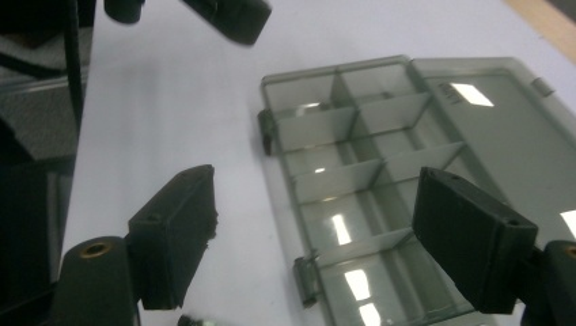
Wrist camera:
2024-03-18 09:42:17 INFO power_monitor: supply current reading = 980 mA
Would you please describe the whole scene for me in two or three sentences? An open, see-through organizer box with several divided compartments rests on a white surface, with its lid folded back to the right. Bright reflections shine on the box and lid, and the compartments look empty. Dark gripper parts reach into the view from the left and right, and a dark area is visible beyond the surface on the left.
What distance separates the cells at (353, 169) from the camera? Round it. 8 inches
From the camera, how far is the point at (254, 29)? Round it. 6 inches
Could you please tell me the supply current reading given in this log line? The supply current reading is 980 mA.
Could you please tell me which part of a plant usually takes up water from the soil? The roots usually take up water from the soil.
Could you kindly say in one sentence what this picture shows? The picture shows a robot gripper's dark fingers in front of an open, transparent compartment box on a white surface.
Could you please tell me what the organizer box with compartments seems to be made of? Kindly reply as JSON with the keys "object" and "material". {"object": "organizer box", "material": "clear plastic"}
